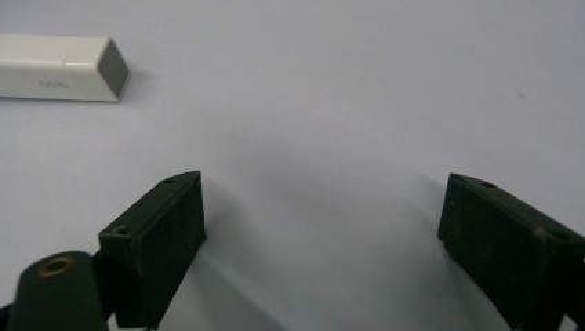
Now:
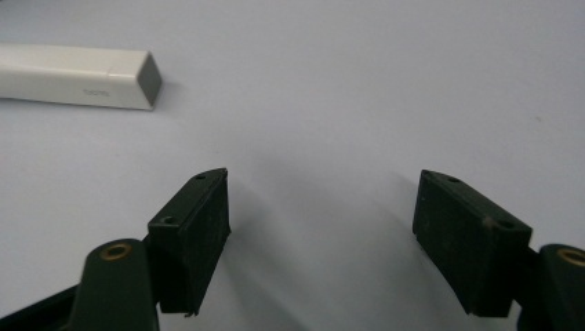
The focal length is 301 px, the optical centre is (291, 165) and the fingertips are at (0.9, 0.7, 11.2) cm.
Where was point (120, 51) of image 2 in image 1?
[77, 38]
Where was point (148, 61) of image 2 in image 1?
[109, 48]
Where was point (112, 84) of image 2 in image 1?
[70, 75]
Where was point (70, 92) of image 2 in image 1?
[24, 85]
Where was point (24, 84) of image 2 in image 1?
out of view
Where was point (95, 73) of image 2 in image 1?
[50, 63]
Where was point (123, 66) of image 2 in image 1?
[81, 55]
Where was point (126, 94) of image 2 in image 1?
[87, 85]
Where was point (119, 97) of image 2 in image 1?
[79, 88]
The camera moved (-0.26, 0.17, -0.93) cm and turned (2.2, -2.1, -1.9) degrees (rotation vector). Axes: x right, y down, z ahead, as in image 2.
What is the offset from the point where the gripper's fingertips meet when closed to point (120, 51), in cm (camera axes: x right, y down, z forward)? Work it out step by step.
Match in image 1: (77, 38)
Lens distortion: small
Corrected for the turn = (77, 38) rotated by (-2.2, 2.1, 1.9) degrees = (100, 48)
Shift in x = 100 - 120 = -20 px
Pixels from centre = 100 - 291 = -191 px
Depth = (focal length · move right - pixels from centre · move ahead) / shift = (301 · (-0.26) - (-191) · (-0.93)) / (-20) = (-78.26 - 177.63) / (-20) = -255.89 / (-20) = 12.8 cm
Right of the camera = (x - centre x) · depth / focal length = (120 - 291) · 12.8 / 301 = -7.3 cm
Down from the camera = (y - centre y) · depth / focal length = (51 - 165) · 12.8 / 301 = -4.8 cm
Offset = (right, down, depth) - fingertips = (-7.3, -4.8, 12.8) - (0.9, 0.7, 11.2) = (-8.2, -5.5, 1.6) cm
Between the fingers? no
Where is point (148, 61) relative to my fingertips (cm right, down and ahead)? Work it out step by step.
Match in image 1: (109, 48)
Lens distortion: small
Corrected for the turn = (109, 48) rotated by (-2.2, 2.1, 1.9) degrees = (130, 58)
Shift in x = 130 - 148 = -18 px
Pixels from centre = 130 - 291 = -161 px
Depth = (focal length · move right - pixels from centre · move ahead) / shift = (301 · (-0.26) - (-161) · (-0.93)) / (-18) = (-78.26 - 149.73) / (-18) = -227.99 / (-18) = 12.7 cm
Right of the camera = (x - centre x) · depth / focal length = (148 - 291) · 12.7 / 301 = -6.0 cm
Down from the camera = (y - centre y) · depth / focal length = (61 - 165) · 12.7 / 301 = -4.4 cm
Offset = (right, down, depth) - fingertips = (-6.0, -4.4, 12.7) - (0.9, 0.7, 11.2) = (-6.9, -5.1, 1.5) cm
Between the fingers? no
